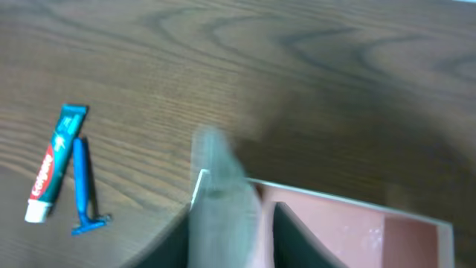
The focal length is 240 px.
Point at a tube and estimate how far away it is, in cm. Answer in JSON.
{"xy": [45, 190], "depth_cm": 27.9}
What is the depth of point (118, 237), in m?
0.276
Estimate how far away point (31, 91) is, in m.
0.338
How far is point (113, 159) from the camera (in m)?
0.302
